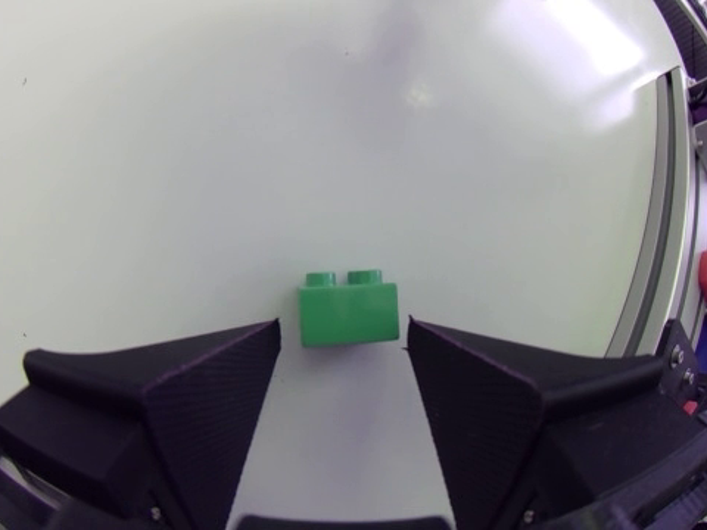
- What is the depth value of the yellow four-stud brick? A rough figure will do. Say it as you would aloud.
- Not in this picture.
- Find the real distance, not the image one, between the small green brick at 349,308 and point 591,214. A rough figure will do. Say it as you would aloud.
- Sixteen centimetres.
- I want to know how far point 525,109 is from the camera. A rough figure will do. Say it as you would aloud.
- Sixteen centimetres.
